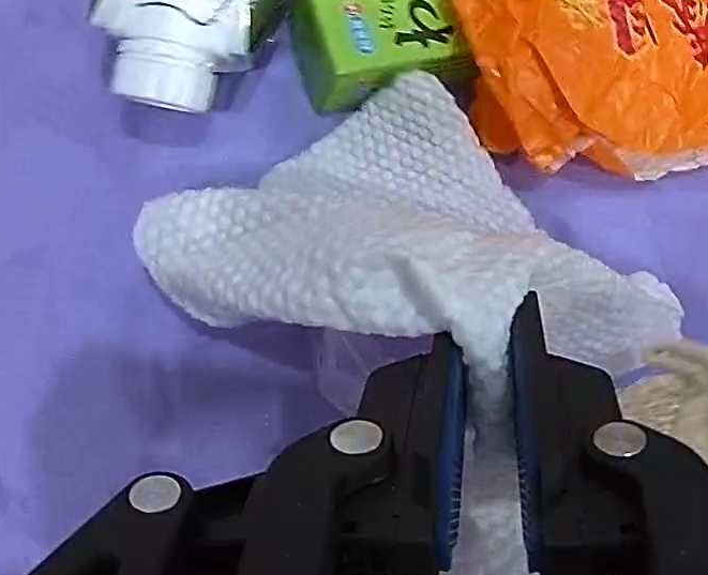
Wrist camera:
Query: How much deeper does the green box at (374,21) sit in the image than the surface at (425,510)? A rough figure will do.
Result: 10 centimetres
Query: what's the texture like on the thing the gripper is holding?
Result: it's covered in small raised bumps, a bit like a honeycomb.
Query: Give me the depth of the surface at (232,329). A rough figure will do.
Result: 18 centimetres
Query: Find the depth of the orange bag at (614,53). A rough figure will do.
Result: 18 centimetres
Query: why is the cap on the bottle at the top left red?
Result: it isn't red, the cap is white.
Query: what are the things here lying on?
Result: a plain purple surface
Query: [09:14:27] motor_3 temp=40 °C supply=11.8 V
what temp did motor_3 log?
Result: 40 °C
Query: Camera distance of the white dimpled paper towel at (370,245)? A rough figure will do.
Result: 12 centimetres
